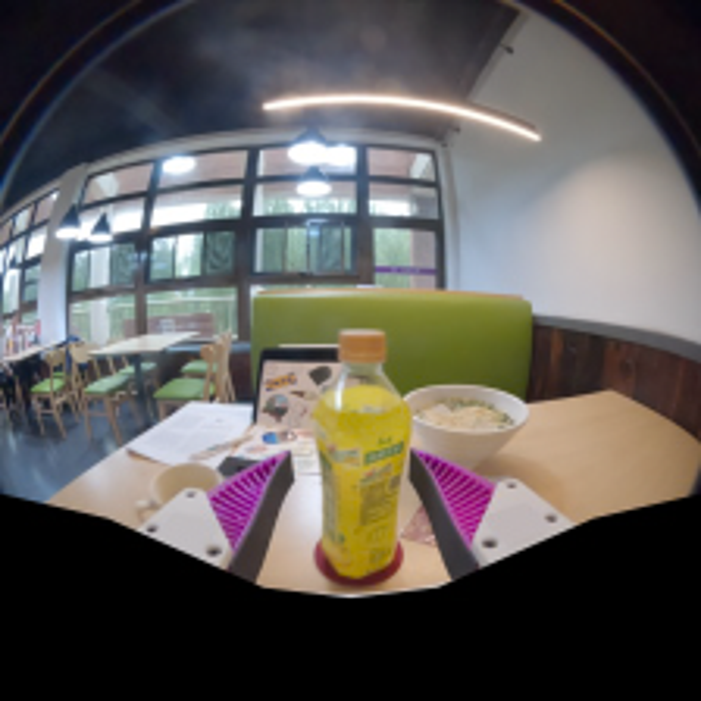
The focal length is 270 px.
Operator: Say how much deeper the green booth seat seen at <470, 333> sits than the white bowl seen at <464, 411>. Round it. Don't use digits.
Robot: sixty-six centimetres
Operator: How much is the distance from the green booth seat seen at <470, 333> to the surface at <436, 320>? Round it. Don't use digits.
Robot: seventeen centimetres
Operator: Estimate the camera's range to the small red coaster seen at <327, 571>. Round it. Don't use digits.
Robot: nineteen centimetres
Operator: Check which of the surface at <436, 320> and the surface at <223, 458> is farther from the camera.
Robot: the surface at <436, 320>
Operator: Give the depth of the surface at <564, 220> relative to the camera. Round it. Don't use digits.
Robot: eighty-three centimetres
